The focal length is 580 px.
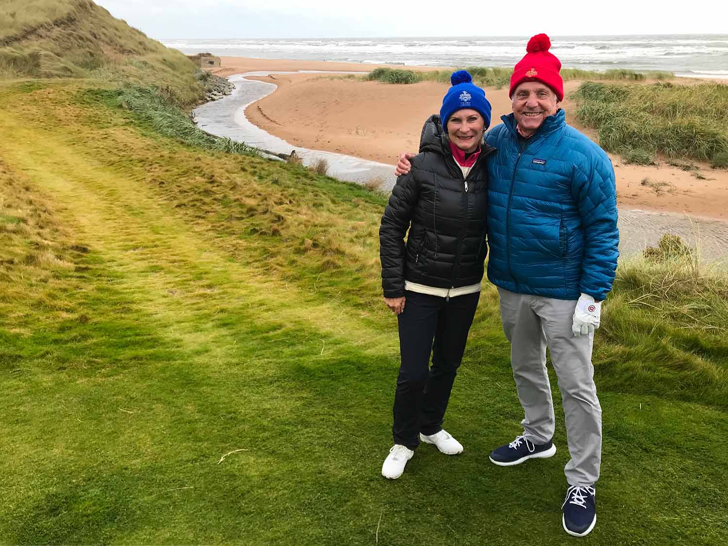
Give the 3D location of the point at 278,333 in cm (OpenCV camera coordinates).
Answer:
(-74, 53, 501)

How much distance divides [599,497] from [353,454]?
4.21 feet

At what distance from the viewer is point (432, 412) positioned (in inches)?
127

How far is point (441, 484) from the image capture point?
9.78ft

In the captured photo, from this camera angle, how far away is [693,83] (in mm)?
25094

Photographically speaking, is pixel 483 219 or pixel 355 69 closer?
pixel 483 219

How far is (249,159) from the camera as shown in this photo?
1339 centimetres

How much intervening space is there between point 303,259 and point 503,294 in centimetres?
439

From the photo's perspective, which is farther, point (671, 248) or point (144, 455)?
point (671, 248)

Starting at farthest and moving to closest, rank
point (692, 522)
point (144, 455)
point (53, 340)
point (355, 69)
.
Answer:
point (355, 69)
point (53, 340)
point (144, 455)
point (692, 522)

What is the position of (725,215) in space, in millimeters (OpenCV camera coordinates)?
(7700, -1220, 12258)

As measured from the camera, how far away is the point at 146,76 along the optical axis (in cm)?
2947

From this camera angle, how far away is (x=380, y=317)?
5.43 metres

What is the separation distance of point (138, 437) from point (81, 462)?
0.32 metres

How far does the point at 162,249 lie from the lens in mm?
7270

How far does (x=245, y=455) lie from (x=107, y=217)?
6.27 metres

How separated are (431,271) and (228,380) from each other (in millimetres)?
1977

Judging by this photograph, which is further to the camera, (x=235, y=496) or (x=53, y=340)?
(x=53, y=340)

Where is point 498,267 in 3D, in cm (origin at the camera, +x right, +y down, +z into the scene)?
(66, -3, 282)

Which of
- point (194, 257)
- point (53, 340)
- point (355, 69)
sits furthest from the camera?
point (355, 69)

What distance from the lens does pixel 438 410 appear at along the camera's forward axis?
324cm

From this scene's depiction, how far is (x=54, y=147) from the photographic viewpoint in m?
12.7

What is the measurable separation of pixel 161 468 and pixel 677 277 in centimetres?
500
